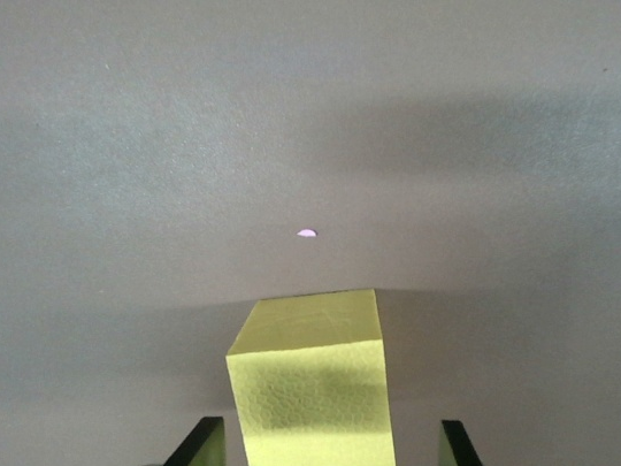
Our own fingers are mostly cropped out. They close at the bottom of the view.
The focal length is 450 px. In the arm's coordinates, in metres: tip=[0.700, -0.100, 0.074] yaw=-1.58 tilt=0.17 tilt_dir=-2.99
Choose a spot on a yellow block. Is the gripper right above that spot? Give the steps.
Yellow block: pixel (314, 386)
Where the gripper would land: (333, 427)
Gap right in the picture ≈ -0.006 m
Gap up in the picture ≈ 0.019 m
Picture right, in the arm's axes = (cos(yaw), sin(yaw)) = (cos(-1.58), sin(-1.58)) = (-0.009, -1.000)
Picture up, in the arm's axes = (-sin(yaw), cos(yaw)) = (1.000, -0.009)
Move = gap right × picture right + gap up × picture up = -0.006 × (-0.009, -1.000) + 0.019 × (1.000, -0.009) = (0.019, 0.006) m
Target = tip + move = (0.700, -0.100) + (0.019, 0.006) = (0.719, -0.094) m
Length of the move = √(0.019² + 0.006²) = 0.01992 m
Lined up (within 0.02 m)? 0.01992 < 0.02, so yes
